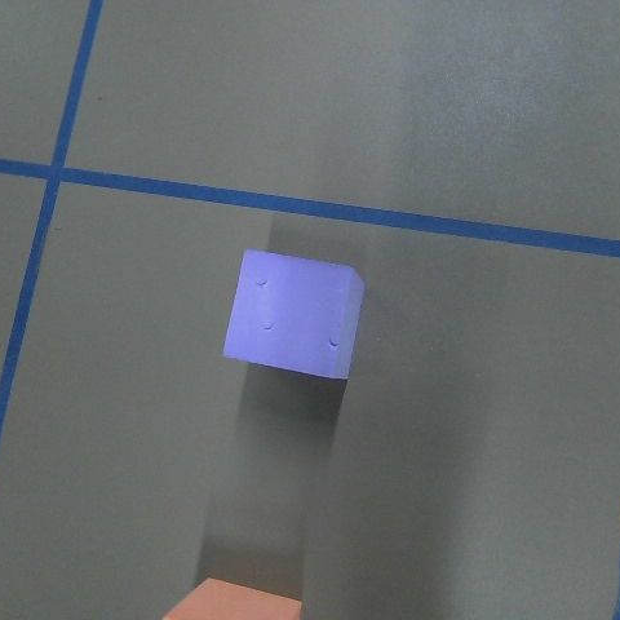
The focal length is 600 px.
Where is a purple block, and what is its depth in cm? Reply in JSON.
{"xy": [295, 313], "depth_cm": 31.6}
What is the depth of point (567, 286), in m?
0.354
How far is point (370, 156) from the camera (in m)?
0.382
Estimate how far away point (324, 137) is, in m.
0.388
